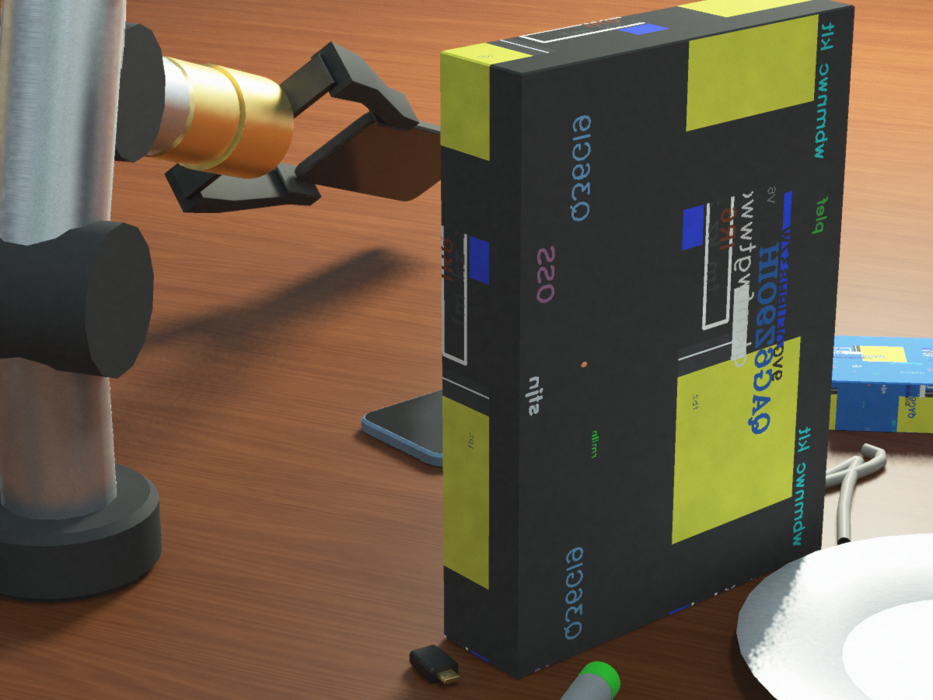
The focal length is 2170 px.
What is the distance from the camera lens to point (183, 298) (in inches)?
55.40

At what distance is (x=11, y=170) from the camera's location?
976mm

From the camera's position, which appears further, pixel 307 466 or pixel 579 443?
pixel 307 466

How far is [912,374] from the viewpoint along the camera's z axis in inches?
47.17

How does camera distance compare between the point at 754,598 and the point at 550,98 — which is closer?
the point at 550,98

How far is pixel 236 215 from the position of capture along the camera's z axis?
1575 mm

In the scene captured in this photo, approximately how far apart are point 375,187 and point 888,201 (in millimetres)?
399

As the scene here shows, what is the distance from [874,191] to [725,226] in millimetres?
706

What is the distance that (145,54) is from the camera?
1.135 m

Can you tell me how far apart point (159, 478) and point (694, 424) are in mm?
316

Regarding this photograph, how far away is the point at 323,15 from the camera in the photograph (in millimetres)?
2206

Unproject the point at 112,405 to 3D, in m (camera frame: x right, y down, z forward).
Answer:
(-0.202, 0.032, 1.237)

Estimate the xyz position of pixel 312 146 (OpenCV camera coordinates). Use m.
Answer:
(-0.123, -0.163, 1.746)

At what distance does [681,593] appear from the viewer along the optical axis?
1.000 m

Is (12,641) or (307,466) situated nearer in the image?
(12,641)

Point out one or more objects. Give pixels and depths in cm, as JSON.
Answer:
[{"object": "box", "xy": [636, 316], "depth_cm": 92.8}, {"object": "phone", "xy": [377, 160], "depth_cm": 141.8}]

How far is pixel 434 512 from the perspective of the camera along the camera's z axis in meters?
1.104

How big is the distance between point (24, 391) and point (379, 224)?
1.928 ft
